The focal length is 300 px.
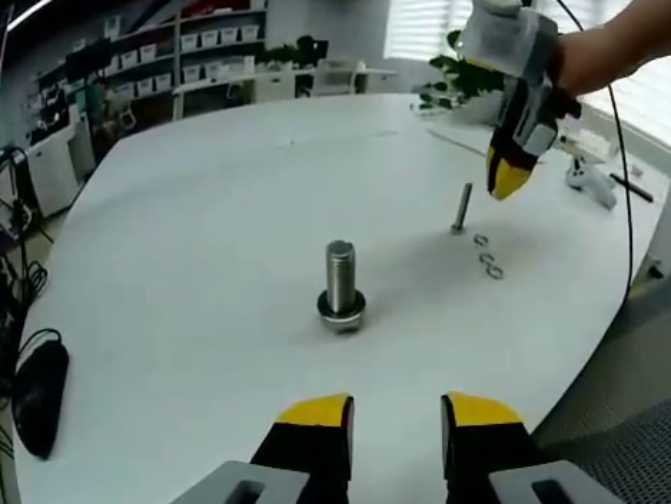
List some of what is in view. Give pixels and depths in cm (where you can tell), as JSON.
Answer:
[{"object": "tabletop", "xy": [203, 229], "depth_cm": 34.1}, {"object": "black mouse", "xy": [39, 394]}, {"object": "large threaded stud", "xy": [339, 279], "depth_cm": 19.7}]

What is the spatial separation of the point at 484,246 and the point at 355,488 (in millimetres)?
272

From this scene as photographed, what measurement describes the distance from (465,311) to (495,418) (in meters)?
0.167

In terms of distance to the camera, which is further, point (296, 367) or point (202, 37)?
point (202, 37)

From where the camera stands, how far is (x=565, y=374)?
171mm

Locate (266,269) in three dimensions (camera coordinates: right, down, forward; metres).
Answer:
(-0.065, 0.016, 0.282)

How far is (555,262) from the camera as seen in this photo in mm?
282

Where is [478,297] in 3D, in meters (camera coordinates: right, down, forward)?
(0.126, 0.040, 0.245)

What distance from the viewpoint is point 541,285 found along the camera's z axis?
252mm

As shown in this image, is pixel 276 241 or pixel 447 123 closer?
pixel 276 241

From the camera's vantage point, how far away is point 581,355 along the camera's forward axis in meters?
0.181

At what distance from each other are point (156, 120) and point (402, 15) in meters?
4.310

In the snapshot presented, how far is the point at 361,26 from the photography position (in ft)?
12.857

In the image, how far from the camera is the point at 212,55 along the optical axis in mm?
4560

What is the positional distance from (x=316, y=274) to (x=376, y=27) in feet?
16.476

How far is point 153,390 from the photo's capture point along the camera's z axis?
17.9 cm

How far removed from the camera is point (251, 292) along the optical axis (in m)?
0.258
